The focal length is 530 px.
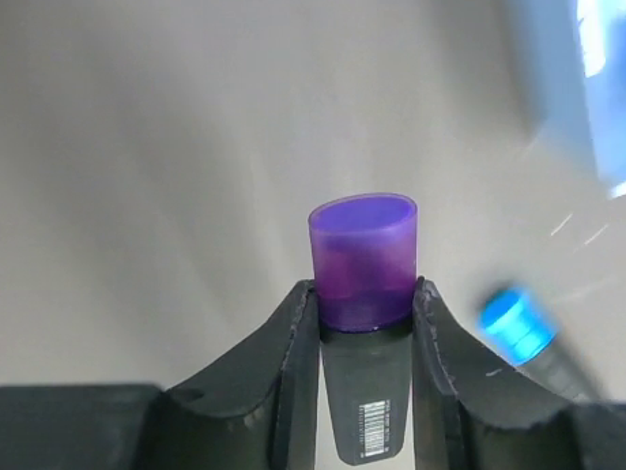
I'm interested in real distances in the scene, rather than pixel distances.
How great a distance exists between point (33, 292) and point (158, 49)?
0.123 metres

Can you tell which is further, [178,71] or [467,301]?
[467,301]

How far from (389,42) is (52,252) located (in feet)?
0.566

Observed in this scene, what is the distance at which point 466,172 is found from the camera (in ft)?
0.795

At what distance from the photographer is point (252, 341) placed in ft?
0.333

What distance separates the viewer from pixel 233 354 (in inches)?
3.78

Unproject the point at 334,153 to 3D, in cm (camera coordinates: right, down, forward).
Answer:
(1.0, -3.6, 23.5)

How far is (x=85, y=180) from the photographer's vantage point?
23.3 cm

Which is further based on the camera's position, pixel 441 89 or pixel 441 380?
pixel 441 89

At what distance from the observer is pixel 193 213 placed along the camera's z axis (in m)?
0.241

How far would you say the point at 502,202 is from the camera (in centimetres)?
24.9

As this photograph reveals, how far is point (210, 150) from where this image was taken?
0.231m

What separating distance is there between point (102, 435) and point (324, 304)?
0.326ft

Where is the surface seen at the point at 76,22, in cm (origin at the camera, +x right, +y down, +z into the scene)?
(-9.0, -8.1, 21.0)

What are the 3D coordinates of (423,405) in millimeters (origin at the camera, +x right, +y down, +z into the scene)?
(23, 35, 107)

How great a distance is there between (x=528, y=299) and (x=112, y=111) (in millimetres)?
215

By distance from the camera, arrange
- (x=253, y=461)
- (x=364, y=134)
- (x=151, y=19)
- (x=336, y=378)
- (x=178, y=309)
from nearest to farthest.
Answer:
(x=253, y=461) → (x=336, y=378) → (x=151, y=19) → (x=364, y=134) → (x=178, y=309)

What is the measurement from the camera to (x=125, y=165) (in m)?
0.231

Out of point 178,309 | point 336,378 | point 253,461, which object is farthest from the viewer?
point 178,309

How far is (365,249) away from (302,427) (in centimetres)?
4.1

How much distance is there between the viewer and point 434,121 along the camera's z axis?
0.233 m

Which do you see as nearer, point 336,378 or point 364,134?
point 336,378

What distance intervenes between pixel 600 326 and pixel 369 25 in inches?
8.03
